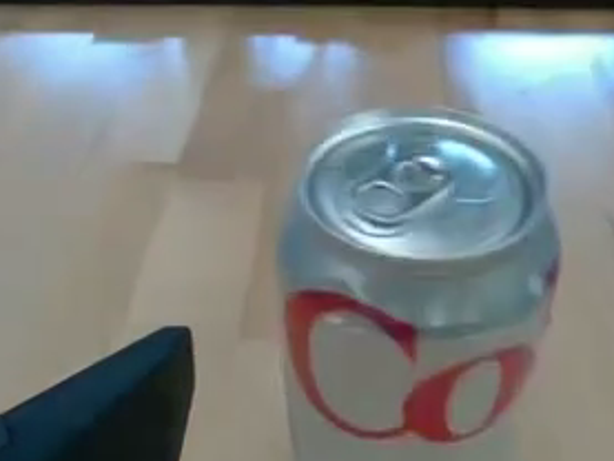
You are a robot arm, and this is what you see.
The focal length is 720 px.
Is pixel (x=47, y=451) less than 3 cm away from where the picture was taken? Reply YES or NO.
NO.

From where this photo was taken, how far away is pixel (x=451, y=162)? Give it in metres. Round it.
0.16

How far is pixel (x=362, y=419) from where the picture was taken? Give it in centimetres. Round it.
17

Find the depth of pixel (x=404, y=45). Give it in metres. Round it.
0.46

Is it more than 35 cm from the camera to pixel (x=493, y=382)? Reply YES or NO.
NO.

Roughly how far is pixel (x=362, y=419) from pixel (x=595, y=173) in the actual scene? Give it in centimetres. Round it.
24

